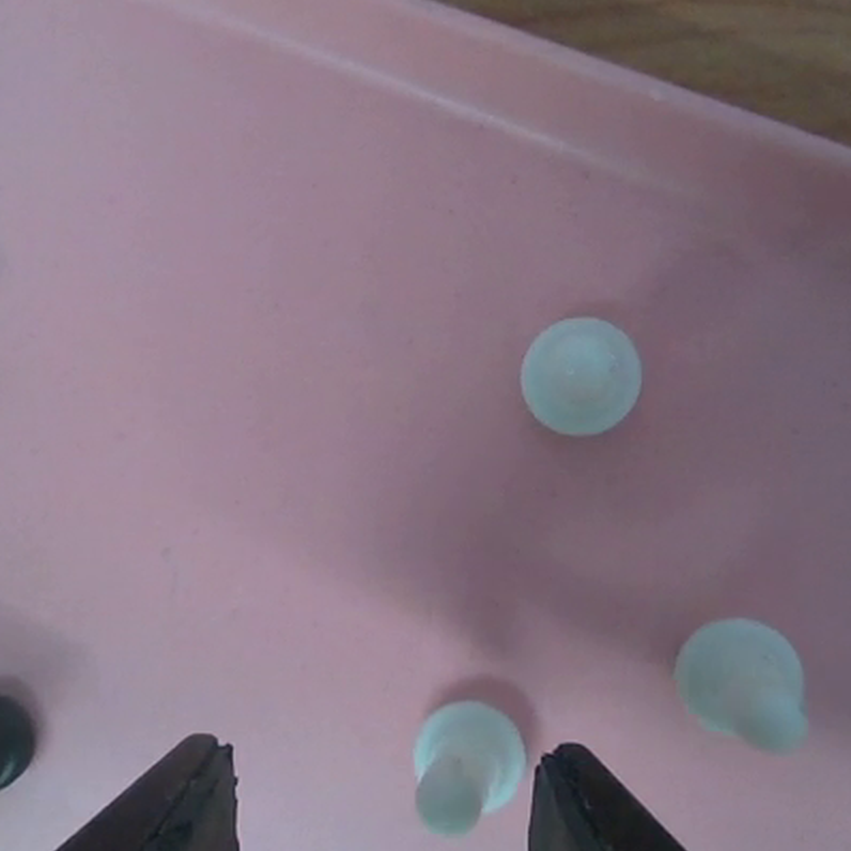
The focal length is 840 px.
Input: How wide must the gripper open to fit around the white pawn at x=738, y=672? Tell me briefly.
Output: A gripper closing on the white pawn at x=738, y=672 needs an opening of about 0.6 inches.
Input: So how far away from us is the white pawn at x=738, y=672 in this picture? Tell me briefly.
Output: The white pawn at x=738, y=672 lies at roughly 4.1 inches from the camera.
